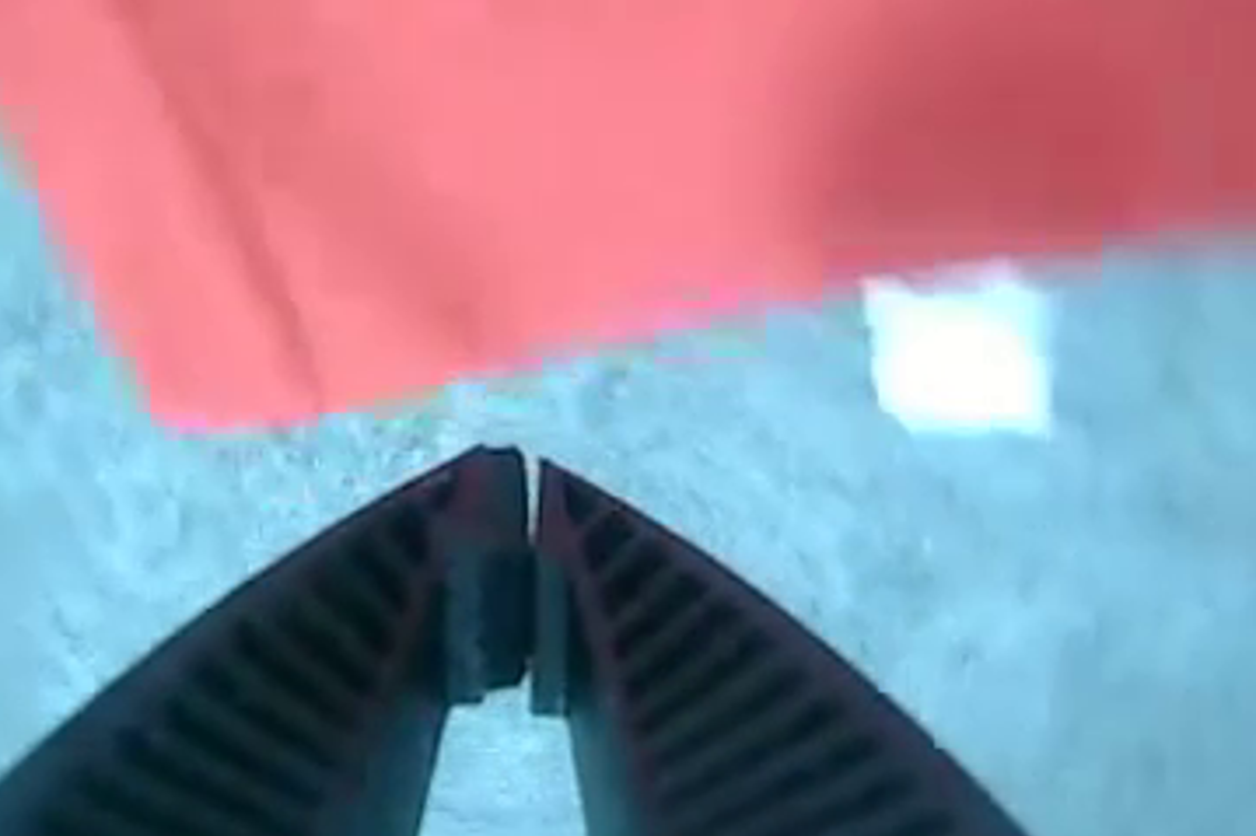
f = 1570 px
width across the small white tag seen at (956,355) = 0.9 in
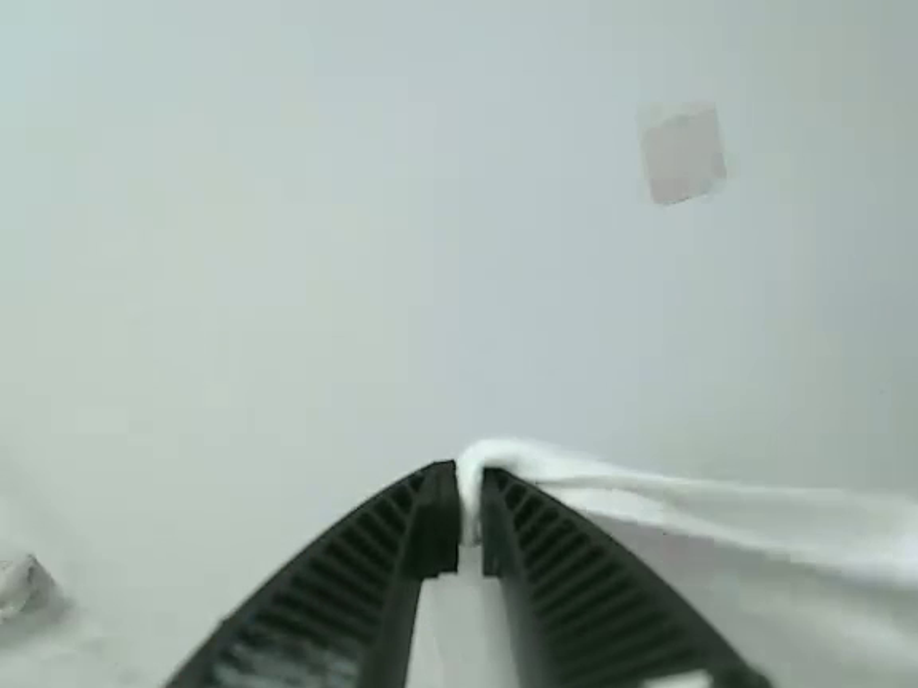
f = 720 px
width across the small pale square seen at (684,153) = 2.2 in
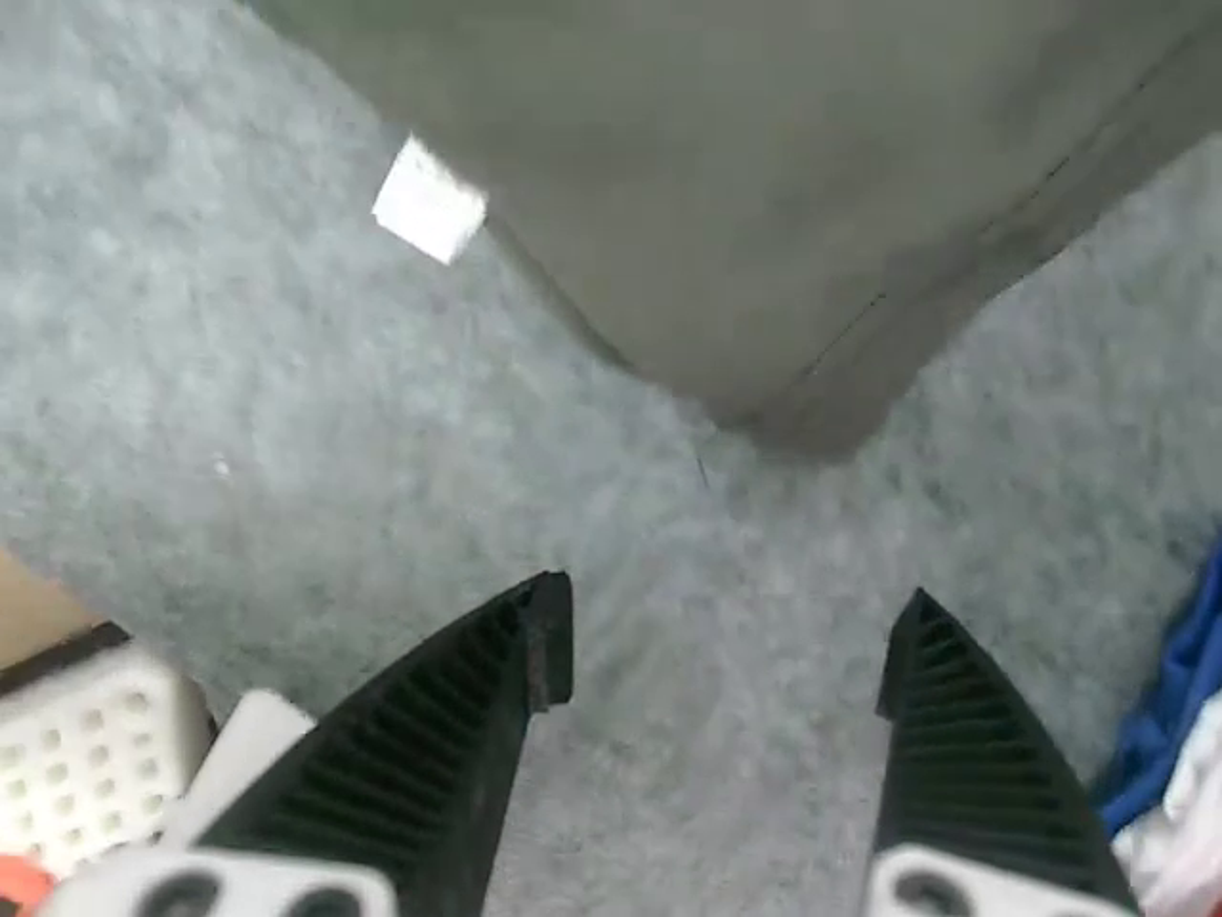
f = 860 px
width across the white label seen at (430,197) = 0.7 in
